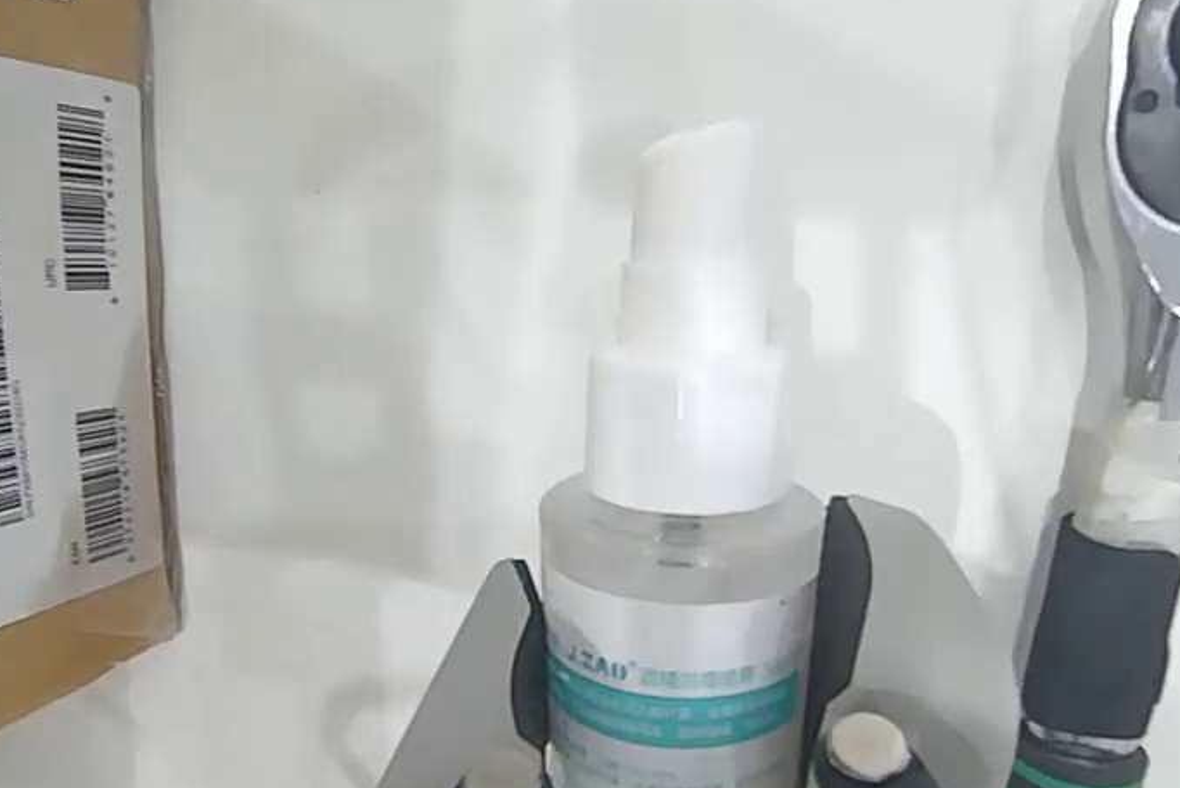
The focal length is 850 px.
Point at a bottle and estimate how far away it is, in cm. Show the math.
Position in the image: (677, 546)
Endpoints: (544, 601), (812, 601)
Size in the image = 812 - 544 = 268 px
Physical size ≈ 3.2 cm
Distance = focal length × physical size / size in the image = 850 × 3.2 / 268 = 10.1 cm
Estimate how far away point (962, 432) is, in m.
0.14
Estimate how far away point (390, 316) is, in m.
0.17
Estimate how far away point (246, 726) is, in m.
0.21
